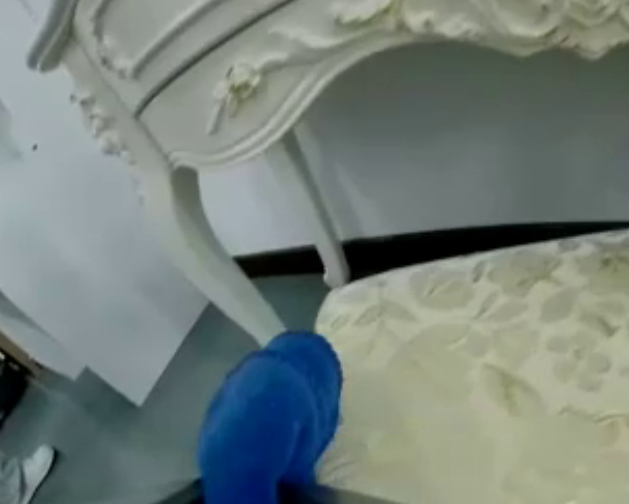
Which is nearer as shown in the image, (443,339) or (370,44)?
(443,339)

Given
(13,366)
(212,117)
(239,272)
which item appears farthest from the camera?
(13,366)

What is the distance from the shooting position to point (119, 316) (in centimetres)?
78.6

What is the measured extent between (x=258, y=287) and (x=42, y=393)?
4.377 ft

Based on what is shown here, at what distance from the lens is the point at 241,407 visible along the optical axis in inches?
3.33

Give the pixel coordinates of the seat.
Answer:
[588, 388]

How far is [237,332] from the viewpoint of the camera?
91.6cm

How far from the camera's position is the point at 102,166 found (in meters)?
0.816

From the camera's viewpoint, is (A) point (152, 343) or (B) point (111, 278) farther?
(A) point (152, 343)

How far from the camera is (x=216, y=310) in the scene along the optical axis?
1052mm

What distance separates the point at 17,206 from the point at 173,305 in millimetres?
570

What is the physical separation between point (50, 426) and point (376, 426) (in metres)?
1.507

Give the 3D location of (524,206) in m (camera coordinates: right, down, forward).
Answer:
(0.454, -0.113, 0.661)

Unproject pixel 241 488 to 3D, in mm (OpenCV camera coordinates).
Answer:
(-18, 65, 69)

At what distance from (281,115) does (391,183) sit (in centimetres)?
53.2

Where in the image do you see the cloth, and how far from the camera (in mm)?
[256,451], 77 mm

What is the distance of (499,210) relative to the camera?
27.07 inches

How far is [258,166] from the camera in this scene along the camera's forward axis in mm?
827

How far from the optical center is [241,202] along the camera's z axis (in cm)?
92.6
